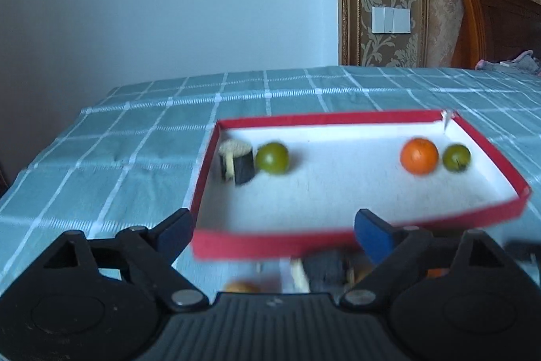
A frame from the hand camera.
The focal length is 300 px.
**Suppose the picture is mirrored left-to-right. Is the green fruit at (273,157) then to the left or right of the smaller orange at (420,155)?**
right

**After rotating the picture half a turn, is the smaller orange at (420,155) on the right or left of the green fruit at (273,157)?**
left

